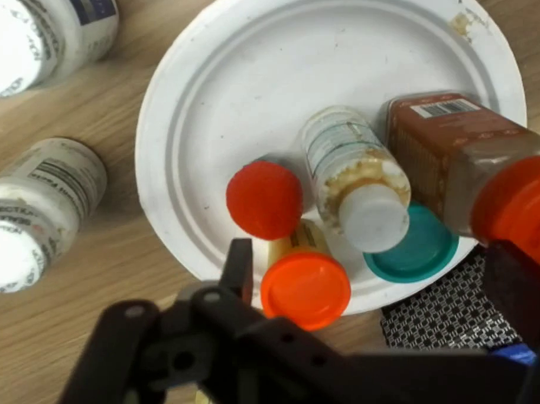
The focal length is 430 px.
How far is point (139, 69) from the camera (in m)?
0.229
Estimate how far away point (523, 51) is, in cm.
23.9
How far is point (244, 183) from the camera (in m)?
0.233
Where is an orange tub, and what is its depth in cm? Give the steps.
Pixel: (305, 288)
Endpoints: (262, 304), (335, 260)
Size in pixels = √((335 − 262)² + (304 − 260)²) = 85 px
Real size ≈ 4.8 cm
Distance = focal length × real size / size in pixels = 430 × 4.8 / 85 = 24.3 cm
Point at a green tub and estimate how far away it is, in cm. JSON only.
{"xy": [416, 250], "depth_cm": 23.1}
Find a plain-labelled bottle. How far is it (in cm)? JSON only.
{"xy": [30, 213], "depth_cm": 18.5}
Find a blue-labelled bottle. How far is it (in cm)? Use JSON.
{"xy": [21, 35], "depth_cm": 14.0}
